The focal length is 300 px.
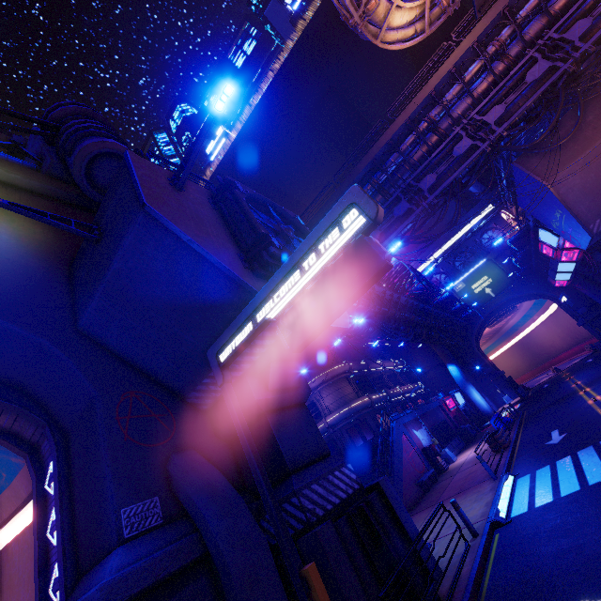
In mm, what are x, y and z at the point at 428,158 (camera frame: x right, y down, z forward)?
(8871, -9846, 20797)

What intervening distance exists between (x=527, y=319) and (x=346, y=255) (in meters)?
71.5

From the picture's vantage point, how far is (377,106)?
75562mm

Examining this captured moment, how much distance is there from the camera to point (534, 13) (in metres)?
16.9

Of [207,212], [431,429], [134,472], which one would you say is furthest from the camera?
[431,429]

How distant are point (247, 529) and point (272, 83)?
84.6 metres

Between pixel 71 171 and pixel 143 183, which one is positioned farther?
pixel 71 171

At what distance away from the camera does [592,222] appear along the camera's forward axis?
19.3m

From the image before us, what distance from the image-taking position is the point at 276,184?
79062mm

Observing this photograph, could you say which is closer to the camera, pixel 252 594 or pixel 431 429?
pixel 252 594

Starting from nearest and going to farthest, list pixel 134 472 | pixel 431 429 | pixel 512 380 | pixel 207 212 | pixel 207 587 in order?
pixel 207 587 → pixel 134 472 → pixel 207 212 → pixel 431 429 → pixel 512 380

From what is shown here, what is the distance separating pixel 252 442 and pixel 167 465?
12.3 ft

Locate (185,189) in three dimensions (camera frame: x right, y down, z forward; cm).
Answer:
(-369, -357, 965)

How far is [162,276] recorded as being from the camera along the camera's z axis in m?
8.36

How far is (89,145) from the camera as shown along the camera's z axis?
11.7m

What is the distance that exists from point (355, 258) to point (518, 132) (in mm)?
19549

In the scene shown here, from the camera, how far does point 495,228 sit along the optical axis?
50438 millimetres

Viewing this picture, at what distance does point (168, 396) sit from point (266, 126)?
74.3 meters

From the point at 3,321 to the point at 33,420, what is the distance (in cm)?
346

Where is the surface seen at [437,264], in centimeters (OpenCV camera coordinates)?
(2501, -662, 5500)

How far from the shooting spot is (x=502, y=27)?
17.8m

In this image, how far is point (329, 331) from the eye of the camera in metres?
10.3

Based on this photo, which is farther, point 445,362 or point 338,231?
point 445,362
